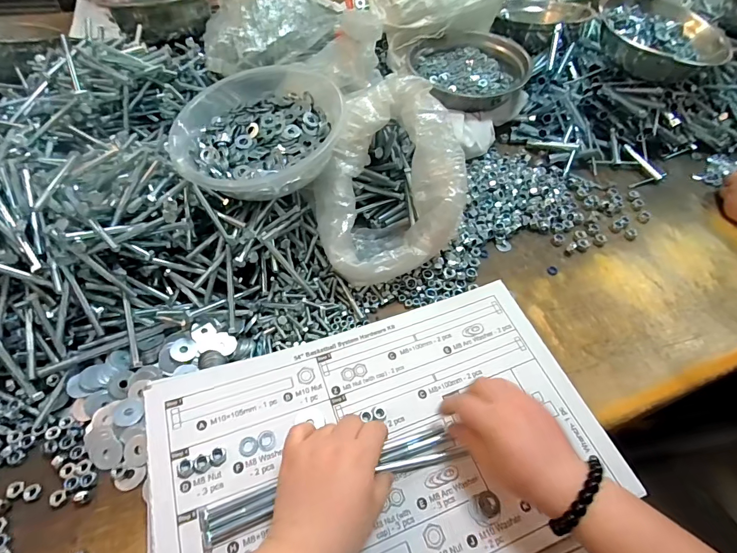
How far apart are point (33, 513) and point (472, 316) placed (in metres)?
0.452

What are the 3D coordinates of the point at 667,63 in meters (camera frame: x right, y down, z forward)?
(0.492, -0.350, 0.644)

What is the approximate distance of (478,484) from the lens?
0.345m

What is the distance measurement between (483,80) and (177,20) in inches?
20.66

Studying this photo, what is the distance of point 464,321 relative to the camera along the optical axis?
43.8 cm

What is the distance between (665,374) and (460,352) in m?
0.254

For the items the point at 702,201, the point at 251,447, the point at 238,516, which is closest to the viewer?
the point at 238,516

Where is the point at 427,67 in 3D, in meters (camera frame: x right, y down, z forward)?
(0.112, -0.396, 0.740)

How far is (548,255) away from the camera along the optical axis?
0.558m

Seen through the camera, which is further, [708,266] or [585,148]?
[585,148]

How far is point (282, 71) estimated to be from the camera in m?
0.581

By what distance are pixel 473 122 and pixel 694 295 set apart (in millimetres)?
411

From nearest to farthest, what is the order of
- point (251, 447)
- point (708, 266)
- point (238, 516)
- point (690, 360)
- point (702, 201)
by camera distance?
point (238, 516), point (251, 447), point (690, 360), point (708, 266), point (702, 201)

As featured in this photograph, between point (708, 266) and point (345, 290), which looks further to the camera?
point (708, 266)

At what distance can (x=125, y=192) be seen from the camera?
409 millimetres

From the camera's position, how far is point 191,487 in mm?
327

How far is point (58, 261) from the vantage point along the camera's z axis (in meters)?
0.385

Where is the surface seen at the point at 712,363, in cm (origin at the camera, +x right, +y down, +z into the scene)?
(41.2, 10.4, 46.7)

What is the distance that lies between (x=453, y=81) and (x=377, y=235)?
0.368 meters

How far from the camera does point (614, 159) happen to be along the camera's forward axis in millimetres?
691

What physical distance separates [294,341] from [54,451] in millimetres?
242

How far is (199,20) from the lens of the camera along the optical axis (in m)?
0.647

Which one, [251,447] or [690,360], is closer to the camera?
[251,447]
